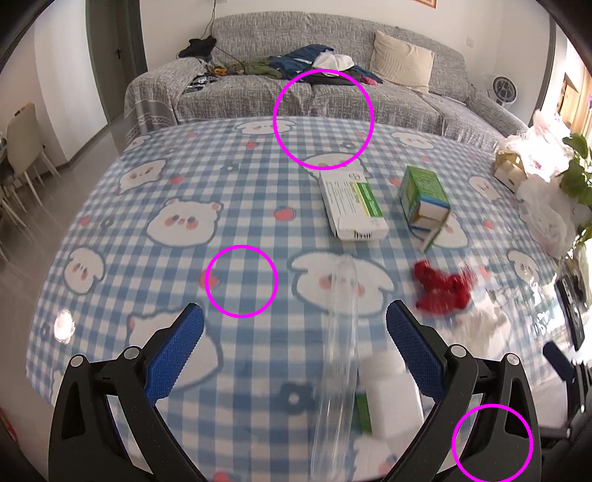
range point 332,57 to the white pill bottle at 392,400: 52.6 inches
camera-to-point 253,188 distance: 11.8 inches
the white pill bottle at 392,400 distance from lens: 4.6 inches
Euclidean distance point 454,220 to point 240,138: 15.6 inches
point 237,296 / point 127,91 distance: 45.5 inches
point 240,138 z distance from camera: 15.5 inches
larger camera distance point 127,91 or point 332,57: point 332,57
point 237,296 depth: 8.1 inches
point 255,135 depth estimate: 15.7 inches
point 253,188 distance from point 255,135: 6.5 inches
